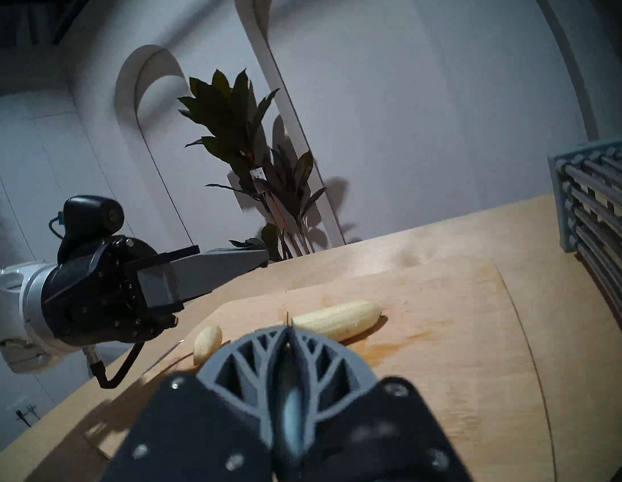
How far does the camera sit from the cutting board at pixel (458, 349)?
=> 6.4 inches
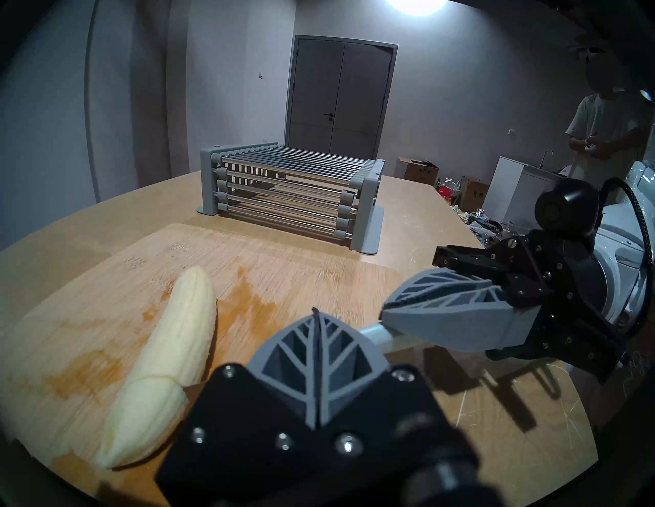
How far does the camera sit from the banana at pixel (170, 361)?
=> 3.9 inches
